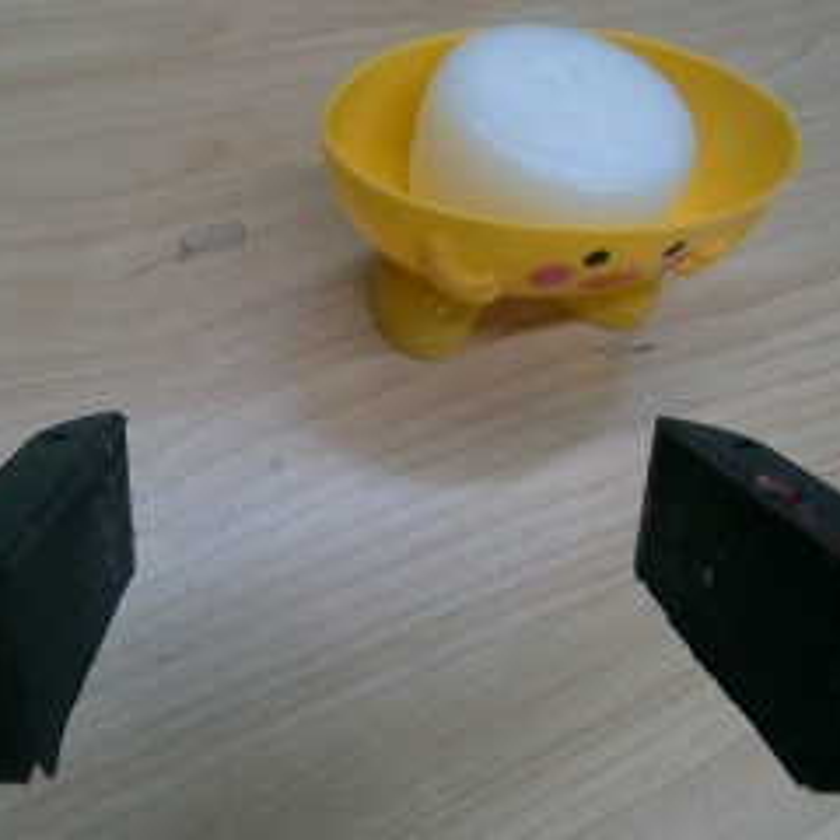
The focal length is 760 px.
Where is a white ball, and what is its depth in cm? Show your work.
Pixel: (554, 138)
Edges: (426, 105), (695, 150)
Size in pixels = √((695 - 426)² + (150 - 105)²) = 273 px
True size ≈ 6.3 cm
Depth = focal length × true size / size in pixels = 760 × 6.3 / 273 = 17.5 cm
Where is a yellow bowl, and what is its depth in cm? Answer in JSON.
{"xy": [463, 257], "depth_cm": 17.0}
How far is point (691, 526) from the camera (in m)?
0.089
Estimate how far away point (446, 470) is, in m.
0.192
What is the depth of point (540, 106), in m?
0.170
